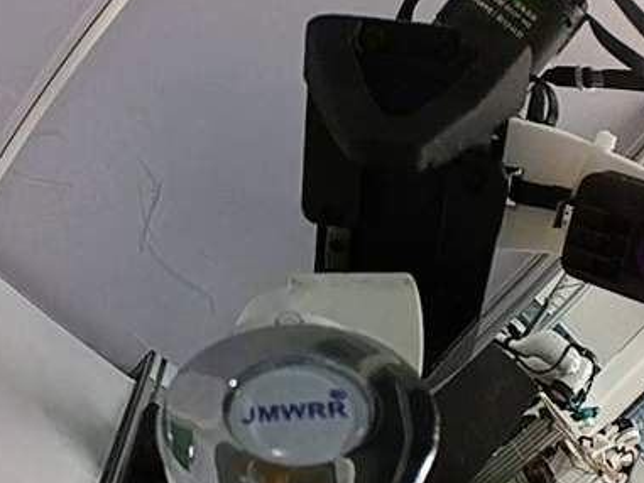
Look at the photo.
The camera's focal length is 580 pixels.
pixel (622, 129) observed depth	68 cm
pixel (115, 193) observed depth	66 cm
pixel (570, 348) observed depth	188 cm
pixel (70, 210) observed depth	66 cm
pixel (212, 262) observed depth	70 cm
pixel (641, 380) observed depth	474 cm
